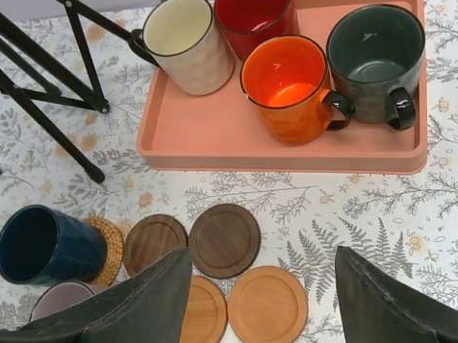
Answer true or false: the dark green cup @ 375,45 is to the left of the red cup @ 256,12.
False

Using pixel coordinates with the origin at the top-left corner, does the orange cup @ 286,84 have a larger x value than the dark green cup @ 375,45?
No

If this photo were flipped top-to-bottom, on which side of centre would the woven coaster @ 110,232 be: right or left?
Left

